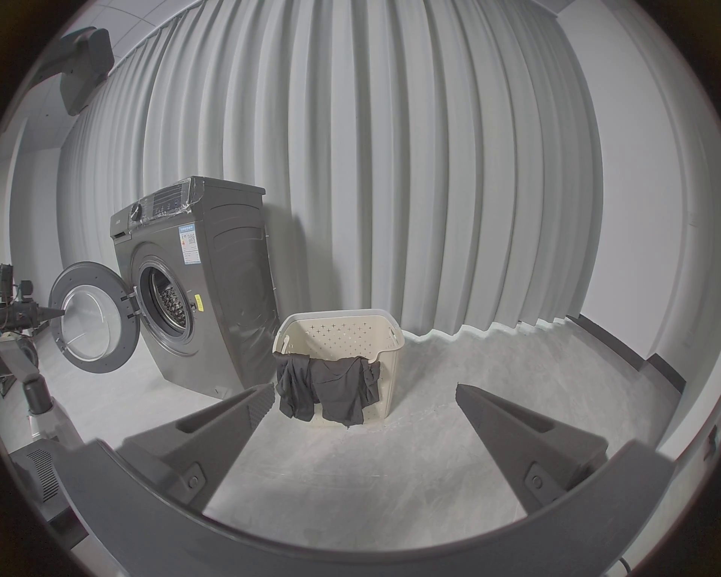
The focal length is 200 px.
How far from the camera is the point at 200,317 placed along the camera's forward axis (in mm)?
515

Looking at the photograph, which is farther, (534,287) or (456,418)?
(534,287)

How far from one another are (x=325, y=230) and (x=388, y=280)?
16.63 inches

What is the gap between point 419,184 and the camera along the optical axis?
0.865m

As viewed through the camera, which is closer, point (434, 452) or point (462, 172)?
point (434, 452)

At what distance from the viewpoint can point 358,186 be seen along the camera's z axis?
85.3 centimetres

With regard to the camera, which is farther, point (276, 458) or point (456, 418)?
point (456, 418)

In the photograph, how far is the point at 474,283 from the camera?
103.7cm

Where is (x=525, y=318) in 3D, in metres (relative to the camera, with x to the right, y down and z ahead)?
(1.145, 0.211, 1.107)

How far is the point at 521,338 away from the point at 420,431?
0.999 meters

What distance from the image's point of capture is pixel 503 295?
106.5cm

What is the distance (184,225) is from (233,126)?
757mm

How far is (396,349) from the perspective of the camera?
1.706ft

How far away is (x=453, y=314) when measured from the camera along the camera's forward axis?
1.080 meters

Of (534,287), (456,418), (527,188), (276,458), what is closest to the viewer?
(276,458)

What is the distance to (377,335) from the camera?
2.513 ft

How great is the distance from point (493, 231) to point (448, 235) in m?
0.261

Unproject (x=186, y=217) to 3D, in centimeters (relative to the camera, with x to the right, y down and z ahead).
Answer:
(-47.3, -19.3, 39.9)

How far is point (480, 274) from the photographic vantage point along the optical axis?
1.011 m

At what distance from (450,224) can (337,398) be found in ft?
3.063

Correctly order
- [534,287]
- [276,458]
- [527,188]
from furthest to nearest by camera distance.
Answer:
[534,287] → [527,188] → [276,458]

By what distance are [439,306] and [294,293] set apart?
84.4 cm

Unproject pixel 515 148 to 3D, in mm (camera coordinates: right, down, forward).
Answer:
(823, -743, 724)
